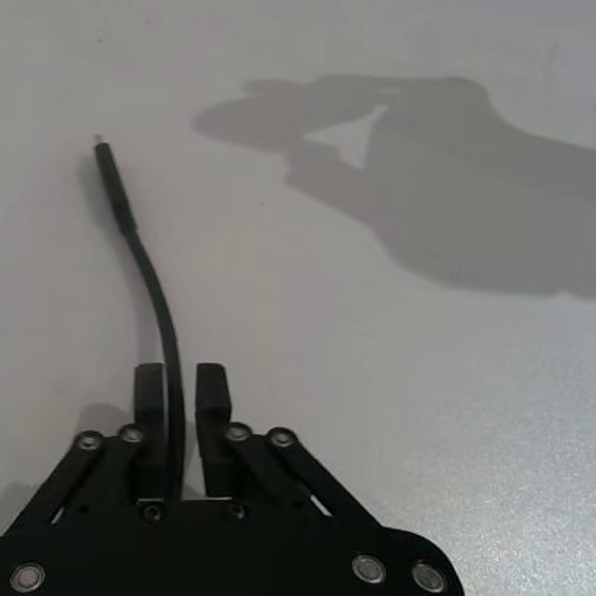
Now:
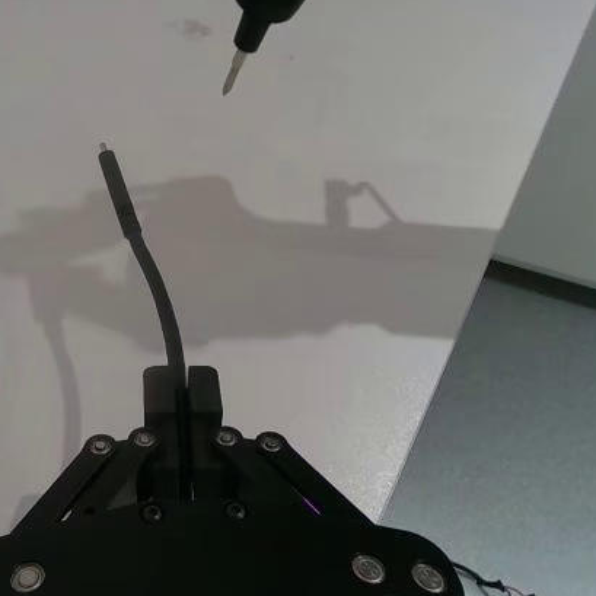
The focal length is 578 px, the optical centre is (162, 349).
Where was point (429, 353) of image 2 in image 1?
out of view
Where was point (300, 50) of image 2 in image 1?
out of view
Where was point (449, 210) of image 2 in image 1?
out of view
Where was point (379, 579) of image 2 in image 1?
on the gripper
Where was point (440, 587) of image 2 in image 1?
on the gripper
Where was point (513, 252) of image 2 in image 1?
out of view
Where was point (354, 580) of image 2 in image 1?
on the gripper
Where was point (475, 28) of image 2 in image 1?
out of view
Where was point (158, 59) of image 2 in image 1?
out of view
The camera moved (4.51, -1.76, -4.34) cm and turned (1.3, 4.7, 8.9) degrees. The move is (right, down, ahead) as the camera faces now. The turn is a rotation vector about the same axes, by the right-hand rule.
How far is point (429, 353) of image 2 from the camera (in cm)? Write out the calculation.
Same point in image 1: out of view, so can't triangulate
Depth by eye ≈ 24.0 cm
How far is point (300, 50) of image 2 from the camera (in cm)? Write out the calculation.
Same point in image 1: out of view, so can't triangulate
Depth by eye ≈ 34.2 cm
